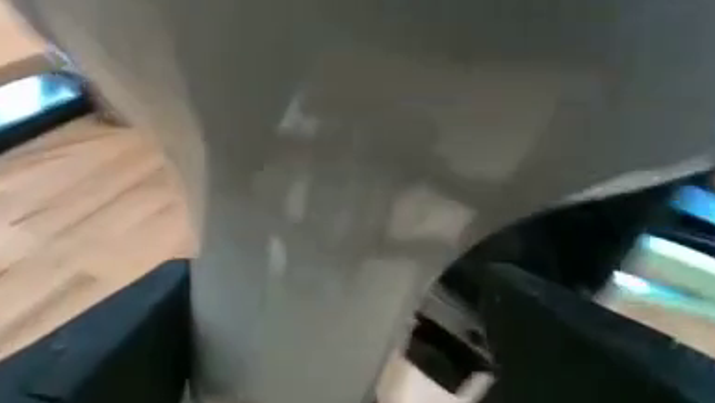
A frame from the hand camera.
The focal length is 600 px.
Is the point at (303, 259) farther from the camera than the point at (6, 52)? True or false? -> false
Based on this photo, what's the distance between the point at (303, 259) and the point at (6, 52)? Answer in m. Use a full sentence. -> The actual distance between the point at (303, 259) and the point at (6, 52) is close to 0.706 m.
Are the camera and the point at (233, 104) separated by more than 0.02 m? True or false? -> true
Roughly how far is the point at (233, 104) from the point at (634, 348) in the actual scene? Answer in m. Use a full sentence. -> The distance of the point at (233, 104) from the point at (634, 348) is about 0.055 m.
